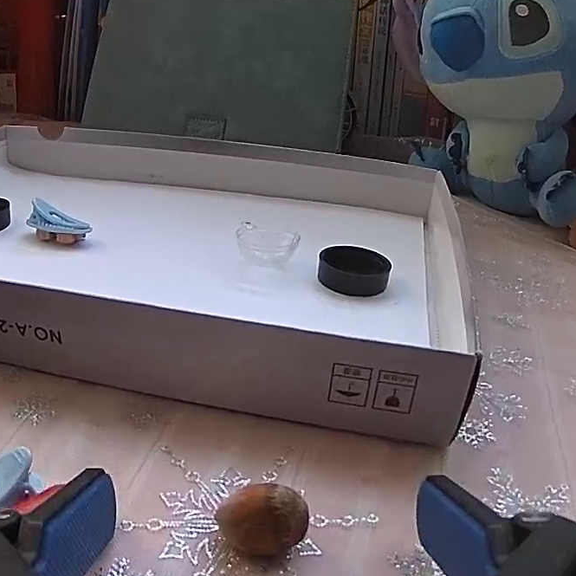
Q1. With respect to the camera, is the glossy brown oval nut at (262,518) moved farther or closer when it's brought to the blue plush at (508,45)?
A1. farther

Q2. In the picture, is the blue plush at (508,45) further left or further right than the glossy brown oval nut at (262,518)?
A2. right

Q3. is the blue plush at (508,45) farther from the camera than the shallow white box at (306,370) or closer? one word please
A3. farther

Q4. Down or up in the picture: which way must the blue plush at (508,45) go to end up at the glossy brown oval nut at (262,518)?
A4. down

